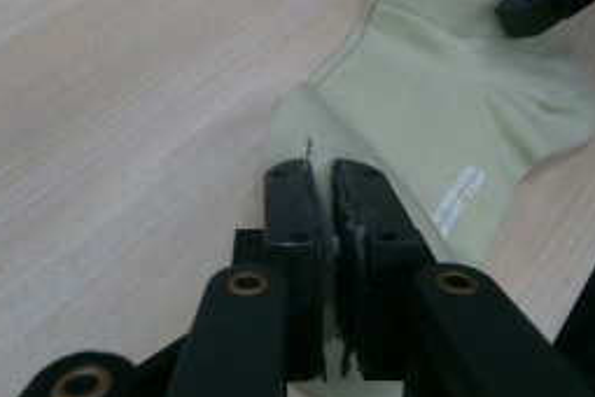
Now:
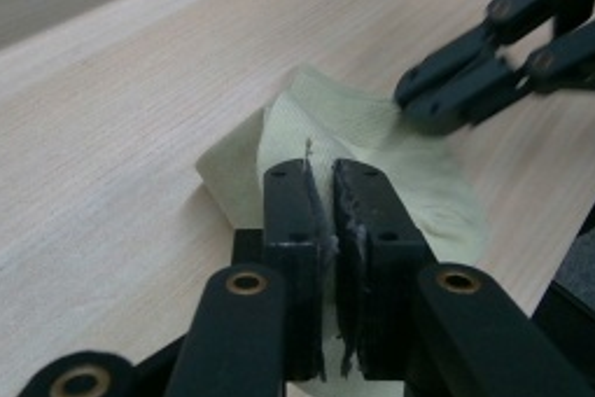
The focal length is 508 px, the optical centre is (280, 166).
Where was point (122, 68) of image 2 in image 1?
out of view
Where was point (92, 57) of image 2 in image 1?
out of view
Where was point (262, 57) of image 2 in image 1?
out of view
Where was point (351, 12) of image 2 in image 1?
out of view
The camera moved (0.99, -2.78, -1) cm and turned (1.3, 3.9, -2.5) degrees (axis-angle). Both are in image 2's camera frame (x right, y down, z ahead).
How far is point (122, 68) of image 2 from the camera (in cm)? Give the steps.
In image 1: out of view, so can't triangulate
Estimated depth ≈ 19.6 cm
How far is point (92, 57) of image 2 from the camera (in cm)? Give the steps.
In image 1: out of view, so can't triangulate
Estimated depth ≈ 19.4 cm
